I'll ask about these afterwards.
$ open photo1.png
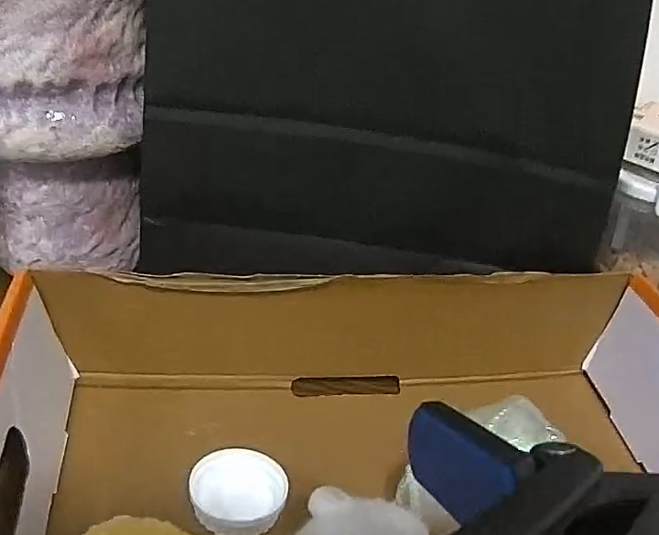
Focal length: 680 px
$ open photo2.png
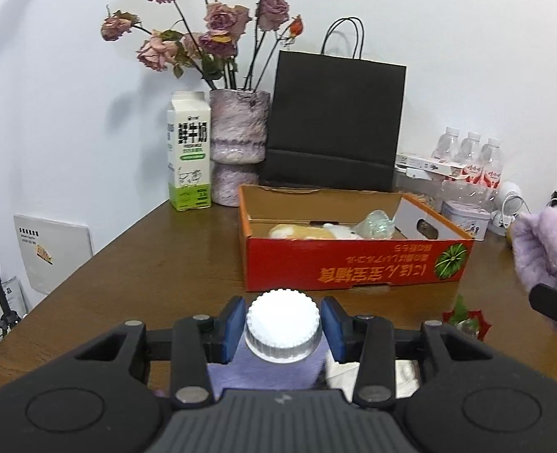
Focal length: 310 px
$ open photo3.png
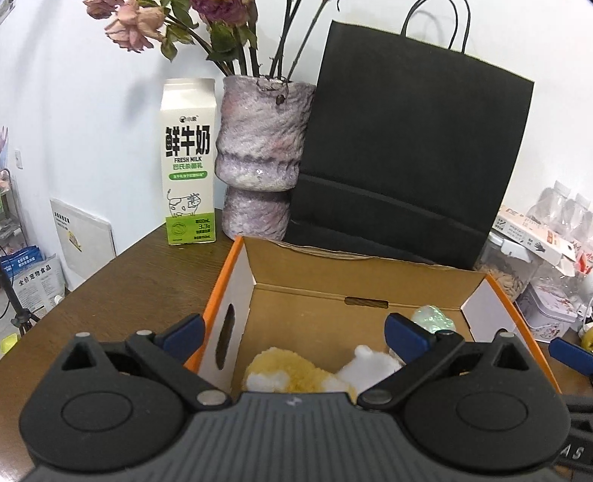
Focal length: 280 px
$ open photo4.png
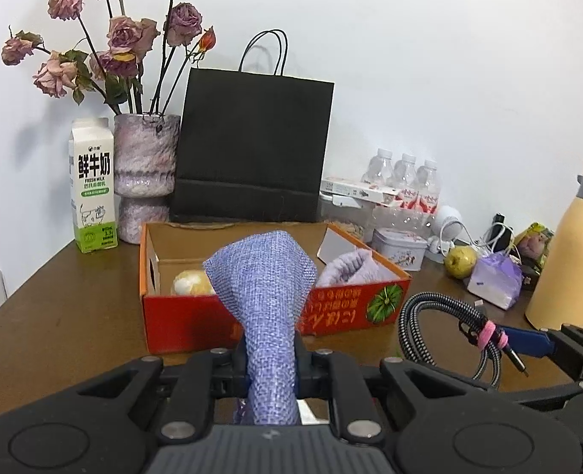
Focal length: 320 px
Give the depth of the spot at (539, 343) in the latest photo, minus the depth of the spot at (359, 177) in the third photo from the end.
-42.8cm.
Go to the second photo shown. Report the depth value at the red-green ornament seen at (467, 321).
25.9cm.
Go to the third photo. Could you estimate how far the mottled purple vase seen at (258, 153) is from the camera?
33.1cm.
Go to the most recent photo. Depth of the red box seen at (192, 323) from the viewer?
28.8cm.
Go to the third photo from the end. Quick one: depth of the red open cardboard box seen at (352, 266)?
36.9cm.
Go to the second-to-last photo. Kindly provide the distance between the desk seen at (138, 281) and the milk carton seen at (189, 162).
16.5cm.
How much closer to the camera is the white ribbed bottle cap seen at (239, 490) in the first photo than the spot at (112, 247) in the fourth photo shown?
23.9cm.
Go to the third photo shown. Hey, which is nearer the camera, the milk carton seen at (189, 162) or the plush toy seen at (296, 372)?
The plush toy.
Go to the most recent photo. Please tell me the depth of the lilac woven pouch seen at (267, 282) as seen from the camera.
14.1cm.
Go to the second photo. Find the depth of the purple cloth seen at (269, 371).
21.1cm.
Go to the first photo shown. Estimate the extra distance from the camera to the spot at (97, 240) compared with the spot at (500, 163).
5.7cm.
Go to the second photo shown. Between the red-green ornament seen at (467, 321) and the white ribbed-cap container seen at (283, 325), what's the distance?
23.2cm.
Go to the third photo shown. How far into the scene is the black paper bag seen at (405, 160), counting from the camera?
30.0cm.
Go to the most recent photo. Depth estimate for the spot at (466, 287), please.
57.7cm.
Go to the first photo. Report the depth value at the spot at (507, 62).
31.8cm.
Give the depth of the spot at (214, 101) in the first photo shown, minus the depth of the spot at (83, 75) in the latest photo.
-6.0cm.
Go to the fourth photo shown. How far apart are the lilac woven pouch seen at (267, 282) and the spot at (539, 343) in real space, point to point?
19.9cm.
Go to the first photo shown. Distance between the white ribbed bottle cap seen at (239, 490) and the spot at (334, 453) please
6.1cm.
